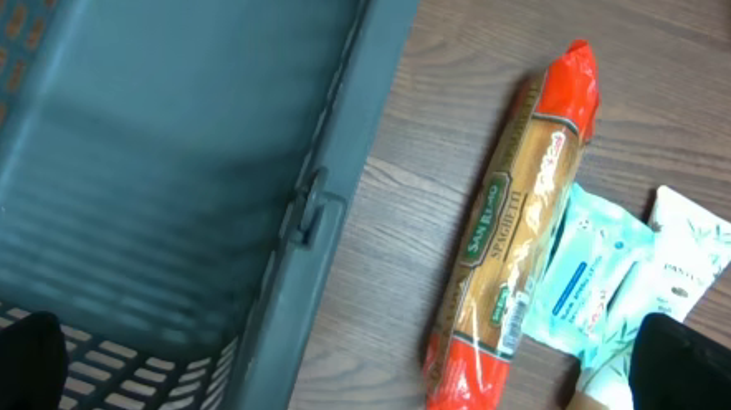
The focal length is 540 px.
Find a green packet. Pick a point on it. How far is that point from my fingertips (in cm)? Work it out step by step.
Where the fingertips would meet: at (335, 343), depth ≈ 9.5 cm
Green packet: at (604, 240), depth ≈ 42.4 cm
Forward = object depth − fingertip depth = 42.4 − 9.5 = 32.9 cm
Right of the fingertips ≈ 21.0 cm
Down from the fingertips ≈ 3.5 cm
Distance = √(forward² + right² + down²) = √(32.9² + 21.0² + 3.5²) = 39.2 cm
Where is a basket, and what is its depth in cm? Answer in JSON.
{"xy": [111, 22], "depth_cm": 44.3}
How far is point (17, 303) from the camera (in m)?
0.404
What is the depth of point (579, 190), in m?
0.438
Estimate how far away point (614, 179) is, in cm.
46.7
